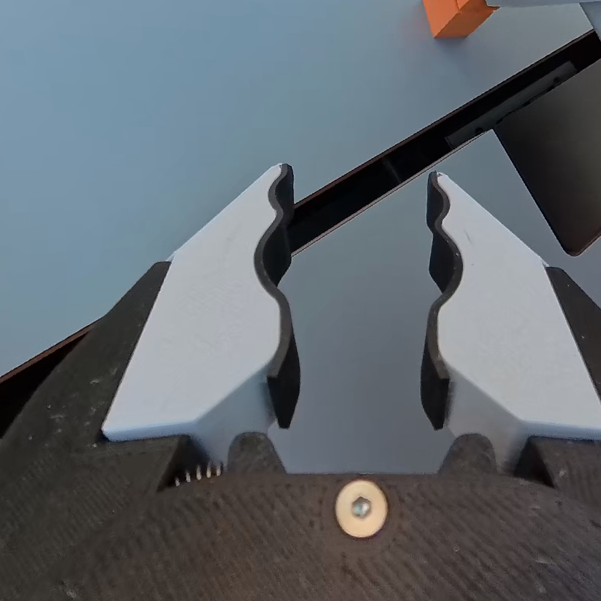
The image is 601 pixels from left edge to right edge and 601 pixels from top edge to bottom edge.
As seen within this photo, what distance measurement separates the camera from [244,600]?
0.169ft

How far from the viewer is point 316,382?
207mm

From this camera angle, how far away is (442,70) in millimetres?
216

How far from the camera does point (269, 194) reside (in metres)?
0.115

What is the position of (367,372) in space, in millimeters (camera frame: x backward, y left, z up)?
(-213, -35, -31)

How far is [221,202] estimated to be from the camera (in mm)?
196

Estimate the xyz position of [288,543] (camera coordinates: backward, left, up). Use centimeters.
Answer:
(-5.5, 0.0, -2.6)

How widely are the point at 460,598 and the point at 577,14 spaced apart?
0.343m

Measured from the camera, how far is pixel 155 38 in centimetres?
18.6

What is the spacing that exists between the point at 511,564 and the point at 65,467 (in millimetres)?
58

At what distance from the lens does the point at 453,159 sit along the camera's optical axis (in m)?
0.219

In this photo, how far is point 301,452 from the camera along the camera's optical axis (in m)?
0.207

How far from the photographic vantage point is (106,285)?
0.617 ft

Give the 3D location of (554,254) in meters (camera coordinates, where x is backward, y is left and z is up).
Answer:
(-0.235, -0.155, 0.029)
